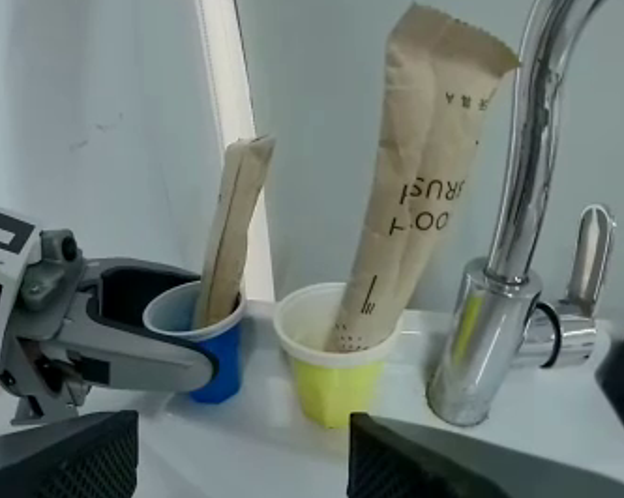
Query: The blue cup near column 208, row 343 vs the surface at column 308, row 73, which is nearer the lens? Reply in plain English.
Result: Looks like the blue cup near column 208, row 343.
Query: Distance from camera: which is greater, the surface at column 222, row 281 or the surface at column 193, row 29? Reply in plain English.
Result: The surface at column 193, row 29 is the more distant one.
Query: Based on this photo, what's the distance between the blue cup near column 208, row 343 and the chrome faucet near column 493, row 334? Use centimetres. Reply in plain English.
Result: Roughly 16.9 cm.
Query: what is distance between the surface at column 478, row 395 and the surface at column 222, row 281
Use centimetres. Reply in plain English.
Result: My estimate is 19.3 cm.
